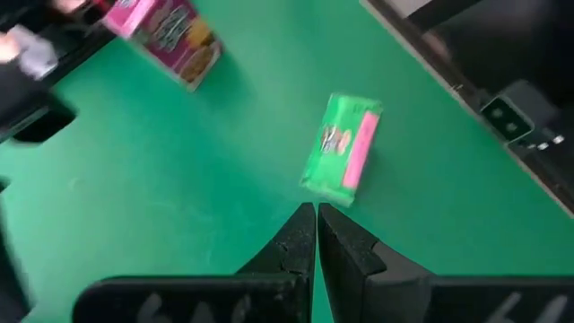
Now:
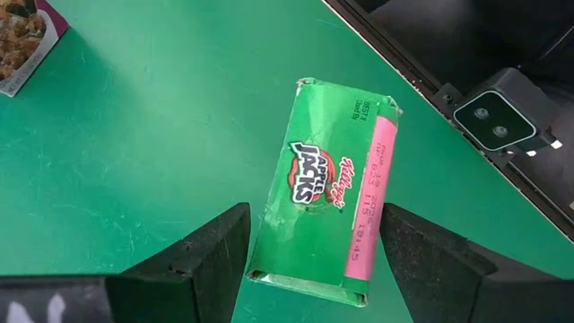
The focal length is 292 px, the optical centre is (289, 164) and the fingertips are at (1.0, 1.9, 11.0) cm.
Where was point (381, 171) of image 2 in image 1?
[365, 139]
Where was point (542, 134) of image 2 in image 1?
[543, 131]
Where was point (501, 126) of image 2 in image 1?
[512, 123]
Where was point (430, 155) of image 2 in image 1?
[458, 142]
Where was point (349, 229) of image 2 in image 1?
[345, 164]
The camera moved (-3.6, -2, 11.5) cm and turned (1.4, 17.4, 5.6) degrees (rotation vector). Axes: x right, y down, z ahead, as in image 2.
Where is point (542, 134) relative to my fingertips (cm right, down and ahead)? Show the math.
In image 1: (543, 131)
Lens distortion: small
Without the rotation = (543, 131) rotated by (-1.4, -17.4, -5.6) degrees = (413, 127)
Parallax in x = 413 - 542 = -129 px
Pixels from centre = 413 - 289 = 124 px
Depth = (focal length * move right - pixels from centre * move ahead) / parallax = (292 * (-3.6) - 124 * 11.5) / (-129) = (-1051.2 - 1426) / (-129) = -2477.2 / (-129) = 19.2 cm
Right of the camera: about 16.9 cm
Down from the camera: about -2.0 cm
Offset = (right, down, depth) - fingertips = (16.9, -2.0, 19.2) - (1.0, 1.9, 11.0) = (15.9, -3.9, 8.2) cm
Between the fingers? no
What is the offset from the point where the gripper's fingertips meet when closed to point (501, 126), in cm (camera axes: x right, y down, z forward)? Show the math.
In image 1: (512, 123)
Lens distortion: small
Without the rotation = (512, 123) rotated by (-1.4, -17.4, -5.6) degrees = (391, 122)
Parallax in x = 391 - 501 = -110 px
Pixels from centre = 391 - 289 = 102 px
Depth = (focal length * move right - pixels from centre * move ahead) / parallax = (292 * (-3.6) - 102 * 11.5) / (-110) = (-1051.2 - 1173) / (-110) = -2224.2 / (-110) = 20.2 cm
Right of the camera: about 14.9 cm
Down from the camera: about -2.7 cm
Offset = (right, down, depth) - fingertips = (14.9, -2.7, 20.2) - (1.0, 1.9, 11.0) = (13.9, -4.6, 9.2) cm
Between the fingers? no
